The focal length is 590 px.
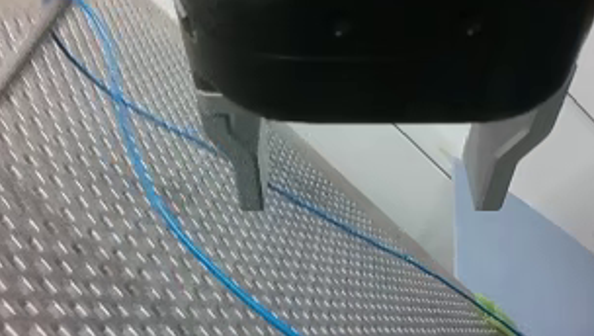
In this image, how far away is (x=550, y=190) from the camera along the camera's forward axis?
1501 mm

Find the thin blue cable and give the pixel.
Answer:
(151, 196)

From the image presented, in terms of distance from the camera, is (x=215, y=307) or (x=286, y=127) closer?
(x=215, y=307)

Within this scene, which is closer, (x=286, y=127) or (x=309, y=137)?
(x=286, y=127)

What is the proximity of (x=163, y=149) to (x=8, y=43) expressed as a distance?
0.144m

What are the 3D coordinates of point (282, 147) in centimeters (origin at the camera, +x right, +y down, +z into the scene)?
(-1.9, -2.6, 75.4)

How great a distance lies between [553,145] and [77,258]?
1356 mm

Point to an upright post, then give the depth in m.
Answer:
(40, 42), 0.332 m

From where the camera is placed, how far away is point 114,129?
49.4cm

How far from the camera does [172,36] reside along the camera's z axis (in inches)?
29.76

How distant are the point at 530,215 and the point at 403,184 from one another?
312 millimetres

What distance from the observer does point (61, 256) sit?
35.4 centimetres

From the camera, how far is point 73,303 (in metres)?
0.335

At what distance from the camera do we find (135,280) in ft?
1.259

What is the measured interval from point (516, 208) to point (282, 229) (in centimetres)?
90.9

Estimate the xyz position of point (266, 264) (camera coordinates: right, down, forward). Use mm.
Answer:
(-26, 83, 514)

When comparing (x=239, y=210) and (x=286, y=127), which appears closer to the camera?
(x=239, y=210)

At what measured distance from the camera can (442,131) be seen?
150.9 centimetres

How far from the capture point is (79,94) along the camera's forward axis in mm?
497
